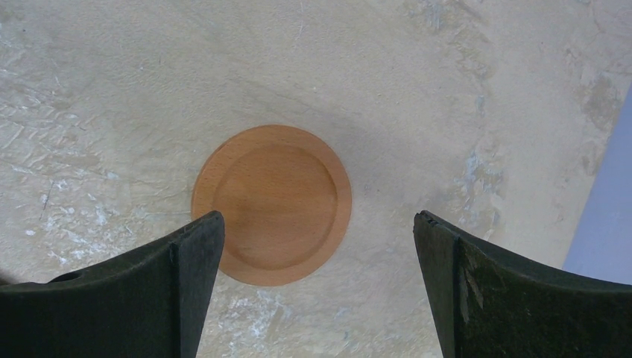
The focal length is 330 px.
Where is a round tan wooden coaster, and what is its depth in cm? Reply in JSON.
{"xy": [273, 180], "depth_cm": 18.0}
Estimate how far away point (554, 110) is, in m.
0.264
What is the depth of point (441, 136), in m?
0.223
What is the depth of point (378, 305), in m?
0.223
